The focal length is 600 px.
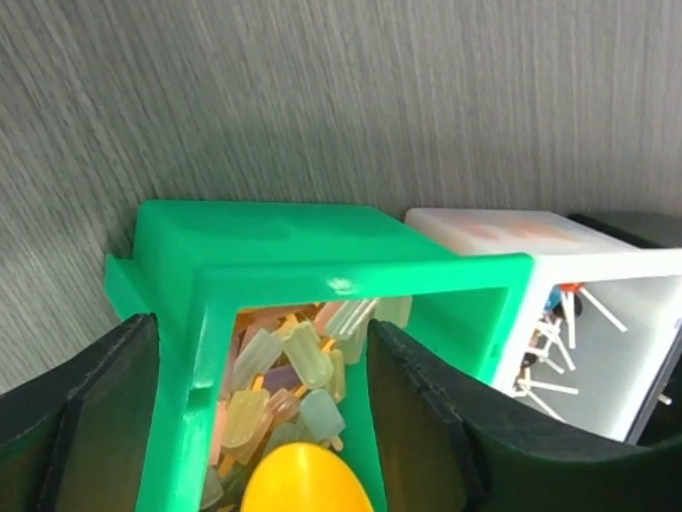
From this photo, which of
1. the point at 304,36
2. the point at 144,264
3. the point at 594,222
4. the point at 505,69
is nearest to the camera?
the point at 144,264

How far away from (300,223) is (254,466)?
0.11 m

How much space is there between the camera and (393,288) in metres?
0.17

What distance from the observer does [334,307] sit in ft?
0.77

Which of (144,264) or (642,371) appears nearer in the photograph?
(144,264)

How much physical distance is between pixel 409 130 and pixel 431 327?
82mm

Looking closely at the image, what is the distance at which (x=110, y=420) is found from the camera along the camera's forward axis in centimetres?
10.2

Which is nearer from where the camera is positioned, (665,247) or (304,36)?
(304,36)

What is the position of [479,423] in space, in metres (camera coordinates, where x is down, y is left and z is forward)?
(0.022, -0.018, 0.083)

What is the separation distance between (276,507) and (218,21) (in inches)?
7.03

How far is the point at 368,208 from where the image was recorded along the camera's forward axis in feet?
0.82

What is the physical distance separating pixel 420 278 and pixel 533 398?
0.19 metres

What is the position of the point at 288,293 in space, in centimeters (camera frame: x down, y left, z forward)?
(0.9, 1.3, 14.9)

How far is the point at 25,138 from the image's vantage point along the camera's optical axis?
17.0 centimetres

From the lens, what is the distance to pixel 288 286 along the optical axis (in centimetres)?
14.8

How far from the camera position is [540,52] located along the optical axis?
27.8 centimetres

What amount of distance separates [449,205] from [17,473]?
0.24 meters

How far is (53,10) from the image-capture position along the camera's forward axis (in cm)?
16.1

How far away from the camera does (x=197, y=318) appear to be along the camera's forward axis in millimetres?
139

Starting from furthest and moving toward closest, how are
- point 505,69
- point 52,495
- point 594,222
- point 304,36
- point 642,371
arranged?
point 594,222, point 642,371, point 505,69, point 304,36, point 52,495

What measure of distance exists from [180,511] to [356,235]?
9.9 cm

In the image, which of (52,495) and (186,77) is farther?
(186,77)

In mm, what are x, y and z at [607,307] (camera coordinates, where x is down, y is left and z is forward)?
(25, -127, 306)
